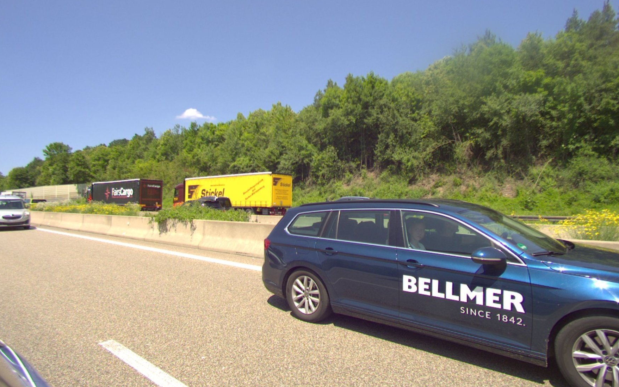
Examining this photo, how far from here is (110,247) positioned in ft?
36.8

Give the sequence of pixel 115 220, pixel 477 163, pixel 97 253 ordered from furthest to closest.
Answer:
pixel 477 163 → pixel 115 220 → pixel 97 253

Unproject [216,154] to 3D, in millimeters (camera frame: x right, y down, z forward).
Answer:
(-15474, -6299, 57968)

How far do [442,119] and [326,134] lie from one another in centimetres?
1435

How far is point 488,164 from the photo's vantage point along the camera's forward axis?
3424 cm

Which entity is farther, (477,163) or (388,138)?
(388,138)

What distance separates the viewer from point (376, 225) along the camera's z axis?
411 centimetres

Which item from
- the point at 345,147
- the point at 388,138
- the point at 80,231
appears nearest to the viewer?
the point at 80,231

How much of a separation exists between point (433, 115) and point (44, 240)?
3080 cm

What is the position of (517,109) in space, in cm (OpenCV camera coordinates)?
(1715, -672, 2945)

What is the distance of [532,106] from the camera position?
28623mm

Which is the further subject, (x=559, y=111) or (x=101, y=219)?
(x=559, y=111)

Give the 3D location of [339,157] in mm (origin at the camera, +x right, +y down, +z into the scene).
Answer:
(3697, -4387, 44123)

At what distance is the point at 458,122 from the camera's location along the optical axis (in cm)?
3634

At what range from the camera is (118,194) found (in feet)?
132

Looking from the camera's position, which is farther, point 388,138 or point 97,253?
point 388,138

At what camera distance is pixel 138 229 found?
520 inches

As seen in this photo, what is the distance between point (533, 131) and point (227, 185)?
27719 millimetres

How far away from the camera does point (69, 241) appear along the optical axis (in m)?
13.0

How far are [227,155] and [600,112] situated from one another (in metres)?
44.0

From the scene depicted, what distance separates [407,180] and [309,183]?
13629 millimetres

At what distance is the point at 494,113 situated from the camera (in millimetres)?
31606

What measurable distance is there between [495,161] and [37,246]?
33.7 meters
